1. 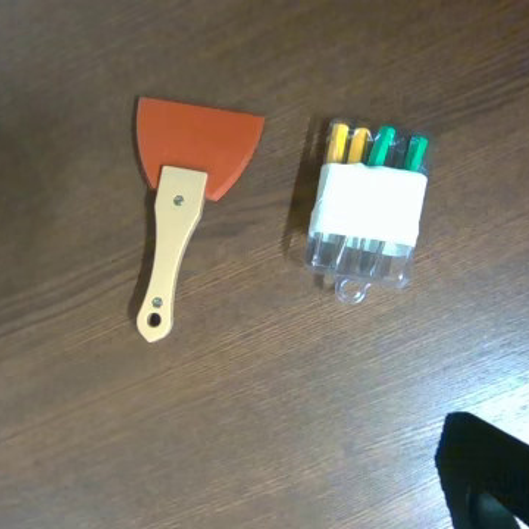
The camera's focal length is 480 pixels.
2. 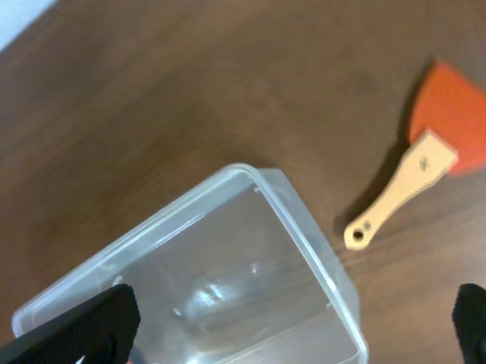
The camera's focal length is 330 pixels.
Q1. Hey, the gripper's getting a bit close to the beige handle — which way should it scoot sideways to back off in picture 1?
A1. Right.

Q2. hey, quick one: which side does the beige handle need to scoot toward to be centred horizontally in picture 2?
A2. Left.

